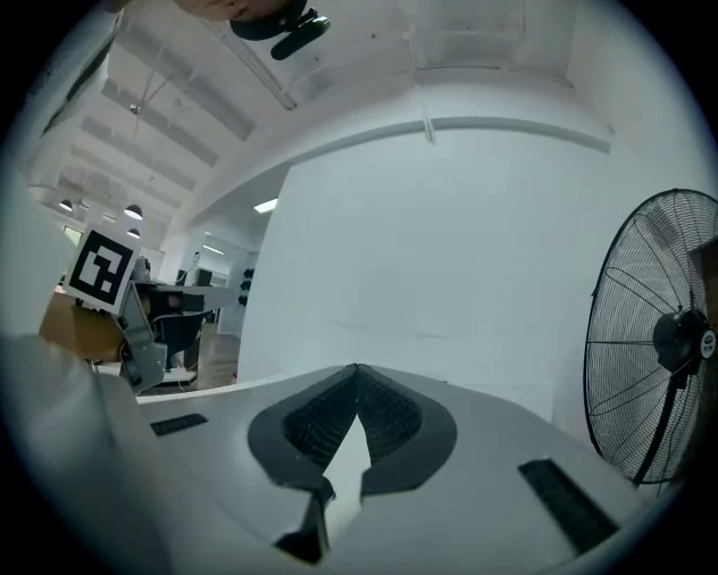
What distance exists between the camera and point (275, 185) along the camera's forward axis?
141.7cm

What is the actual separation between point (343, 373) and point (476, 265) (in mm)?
608

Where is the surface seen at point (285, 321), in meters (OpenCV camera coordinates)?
(-0.361, 0.166, 0.802)

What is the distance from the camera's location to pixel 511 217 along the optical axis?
0.493m

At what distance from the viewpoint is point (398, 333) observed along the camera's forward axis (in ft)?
1.914

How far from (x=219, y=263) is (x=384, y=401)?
528.9 centimetres

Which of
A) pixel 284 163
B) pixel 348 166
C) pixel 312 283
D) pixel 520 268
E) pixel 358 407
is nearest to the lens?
pixel 358 407

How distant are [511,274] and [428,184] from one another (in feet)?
1.655

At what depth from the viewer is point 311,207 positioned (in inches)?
36.01

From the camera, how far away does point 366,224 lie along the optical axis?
738 millimetres

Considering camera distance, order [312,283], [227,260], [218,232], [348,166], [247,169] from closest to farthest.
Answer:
[312,283], [348,166], [247,169], [218,232], [227,260]

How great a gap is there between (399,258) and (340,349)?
0.425 meters

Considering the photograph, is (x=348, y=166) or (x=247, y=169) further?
(x=247, y=169)

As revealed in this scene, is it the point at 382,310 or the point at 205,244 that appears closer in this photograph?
the point at 382,310

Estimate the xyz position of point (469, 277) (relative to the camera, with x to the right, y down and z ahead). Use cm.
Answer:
(38.0, -3.1, 52.6)

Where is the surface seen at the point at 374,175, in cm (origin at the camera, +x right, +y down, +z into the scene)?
(7.9, -58.3, 79.1)

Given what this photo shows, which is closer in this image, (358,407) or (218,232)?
(358,407)

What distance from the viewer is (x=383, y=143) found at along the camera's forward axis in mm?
824

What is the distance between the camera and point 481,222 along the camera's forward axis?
54.2cm

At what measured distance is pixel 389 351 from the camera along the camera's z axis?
0.581 metres

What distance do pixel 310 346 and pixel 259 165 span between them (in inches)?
69.98

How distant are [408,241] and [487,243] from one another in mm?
299

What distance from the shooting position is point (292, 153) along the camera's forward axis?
3.633 feet
